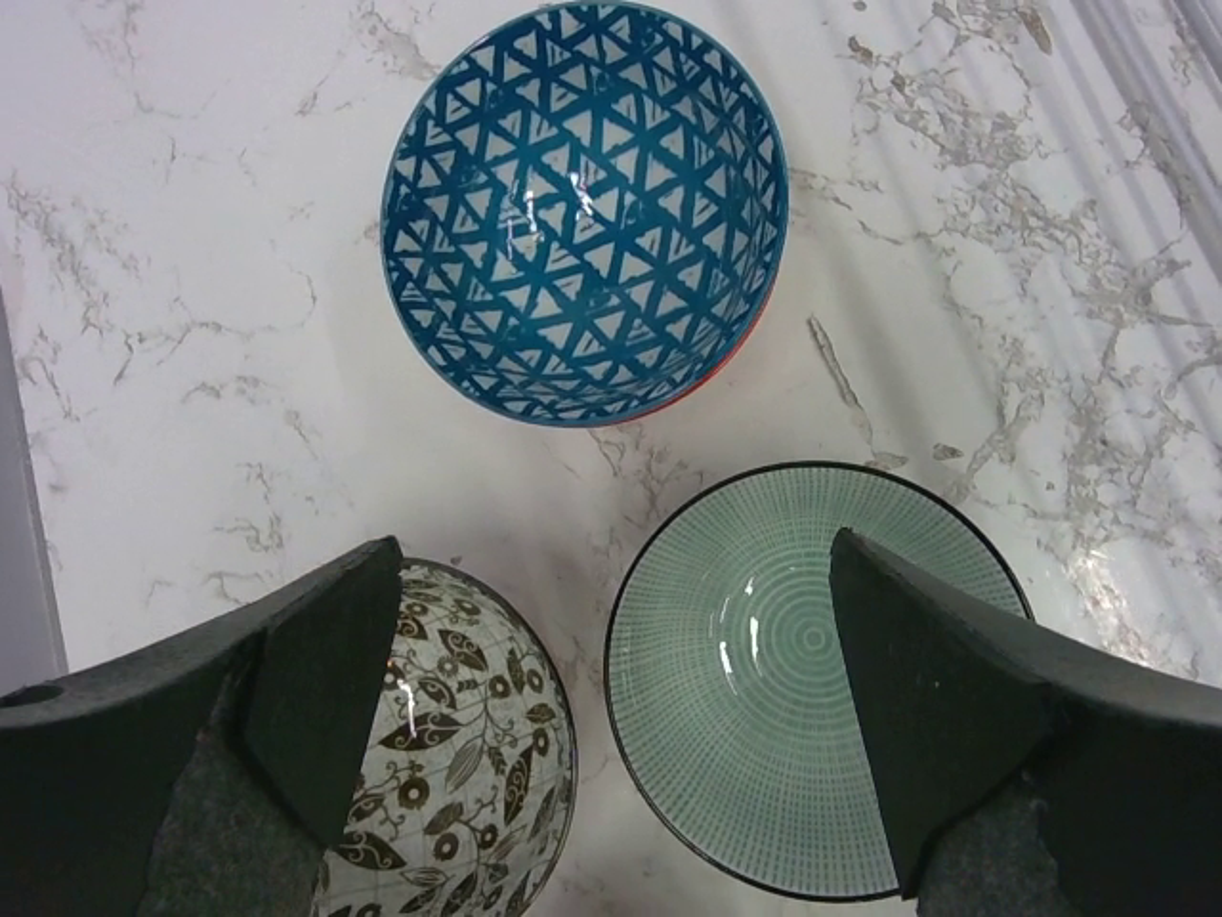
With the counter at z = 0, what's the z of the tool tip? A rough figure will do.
5 inches

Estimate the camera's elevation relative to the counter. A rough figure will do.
10 inches

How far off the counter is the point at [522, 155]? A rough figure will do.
2 inches

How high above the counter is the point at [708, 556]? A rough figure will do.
2 inches

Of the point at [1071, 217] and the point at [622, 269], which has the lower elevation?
The point at [1071, 217]

